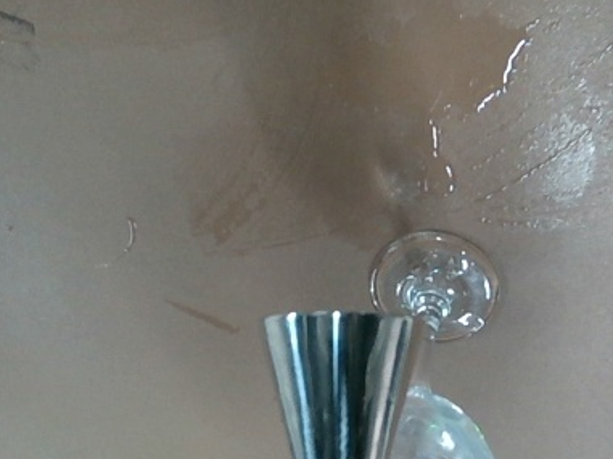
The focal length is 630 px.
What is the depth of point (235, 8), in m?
0.267
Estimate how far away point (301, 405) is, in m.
0.139
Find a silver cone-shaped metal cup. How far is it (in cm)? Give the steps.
Pixel: (345, 366)
Endpoints: (287, 427), (402, 402)
Size in the image = sqrt((402 - 287)^2 + (427 - 402)^2) = 118 px
Physical size ≈ 2.7 cm
Distance from the camera = focal length * physical size / size in the image = 630 * 2.7 / 118 = 14.4 cm
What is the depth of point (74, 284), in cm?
37.2
